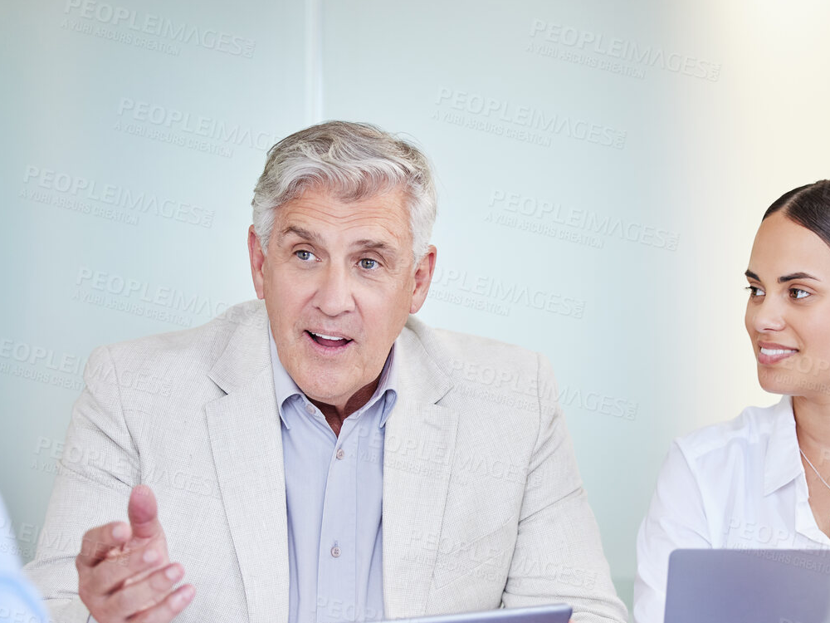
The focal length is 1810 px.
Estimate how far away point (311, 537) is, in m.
1.879
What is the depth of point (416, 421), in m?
1.910
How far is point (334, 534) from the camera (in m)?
1.887
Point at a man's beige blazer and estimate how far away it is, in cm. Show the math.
Pixel: (231, 499)
Edge pixels: (51, 499), (589, 507)
Apparent size = √((589 − 51)² + (507 − 499)²) = 538 px
Actual size ≈ 55.5 cm
Distance from the camera = focal length × actual size ÷ apparent size = 1810 × 55.5 ÷ 538 = 186.7 cm
